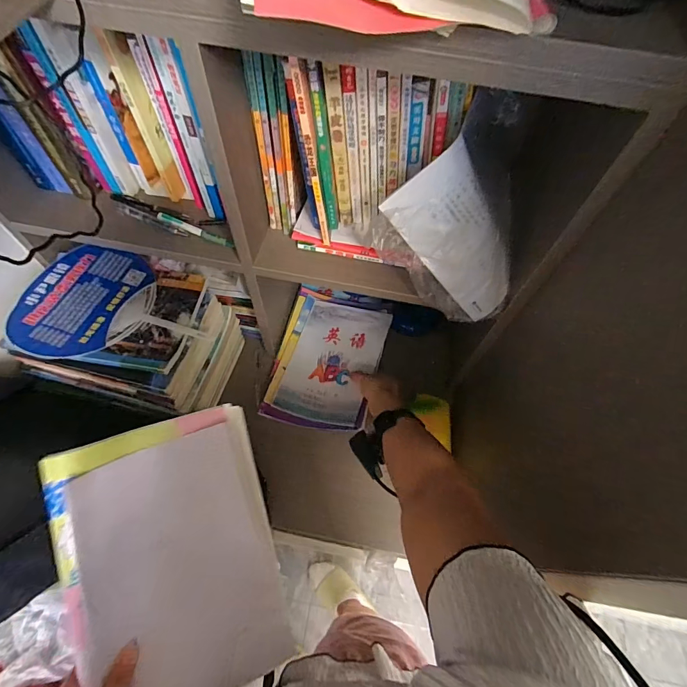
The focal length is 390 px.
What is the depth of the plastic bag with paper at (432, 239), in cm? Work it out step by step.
Edge pixels: (397, 188), (501, 306)
Real size parallel to the image plane ≈ 19.3 cm
Apparent size = √((501 − 397)² + (306 − 188)²) = 157 px
Distance from the camera = focal length × real size ÷ apparent size = 390 × 19.3 ÷ 157 = 47.9 cm
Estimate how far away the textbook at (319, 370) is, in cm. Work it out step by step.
Edge pixels: (347, 305), (310, 425)
Real size parallel to the image plane ≈ 25.5 cm
Apparent size = √((347 − 310)² + (425 − 305)²) = 126 px
Distance from the camera = focal length × real size ÷ apparent size = 390 × 25.5 ÷ 126 = 78.9 cm
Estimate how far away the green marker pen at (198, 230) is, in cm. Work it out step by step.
Edge pixels: (156, 215), (232, 248)
Real size parallel to the image plane ≈ 12.1 cm
Apparent size = √((232 − 156)² + (248 − 215)²) = 83 px
Distance from the camera = focal length × real size ÷ apparent size = 390 × 12.1 ÷ 83 = 56.9 cm
